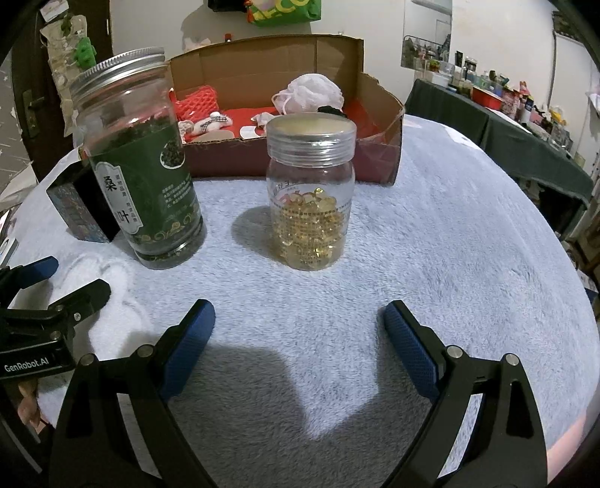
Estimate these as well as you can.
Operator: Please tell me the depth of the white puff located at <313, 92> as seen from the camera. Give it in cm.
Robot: I'd estimate 27 centimetres.
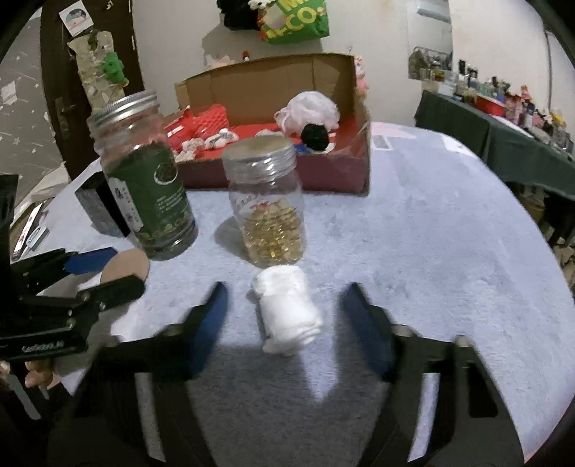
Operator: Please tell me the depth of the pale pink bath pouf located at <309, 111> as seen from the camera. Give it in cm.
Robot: I'd estimate 29 centimetres.
